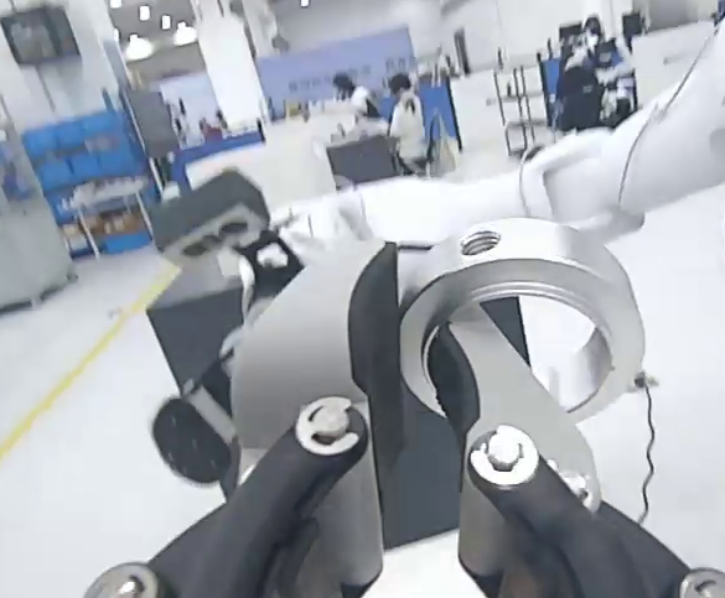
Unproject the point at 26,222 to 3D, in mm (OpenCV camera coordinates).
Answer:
(-2975, -681, 5474)

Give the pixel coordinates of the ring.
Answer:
(522,311)

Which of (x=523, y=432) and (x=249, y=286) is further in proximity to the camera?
(x=249, y=286)

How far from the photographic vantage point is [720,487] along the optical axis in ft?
5.07

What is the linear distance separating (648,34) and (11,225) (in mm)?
7108

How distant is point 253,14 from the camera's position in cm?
737.3

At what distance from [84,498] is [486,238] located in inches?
108.10

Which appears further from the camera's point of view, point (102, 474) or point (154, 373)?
point (154, 373)

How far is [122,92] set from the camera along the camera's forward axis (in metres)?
5.68

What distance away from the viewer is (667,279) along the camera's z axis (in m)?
2.90

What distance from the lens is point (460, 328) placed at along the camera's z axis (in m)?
0.12

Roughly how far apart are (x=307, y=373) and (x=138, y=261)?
682.7cm

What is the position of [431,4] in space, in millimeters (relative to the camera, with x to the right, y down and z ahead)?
(888, -3797, 7543)

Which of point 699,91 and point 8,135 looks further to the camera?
point 8,135

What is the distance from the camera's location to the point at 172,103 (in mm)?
6901

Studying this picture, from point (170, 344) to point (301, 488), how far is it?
119.6 centimetres

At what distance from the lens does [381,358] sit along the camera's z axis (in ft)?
0.38

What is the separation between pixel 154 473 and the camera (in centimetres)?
251.7
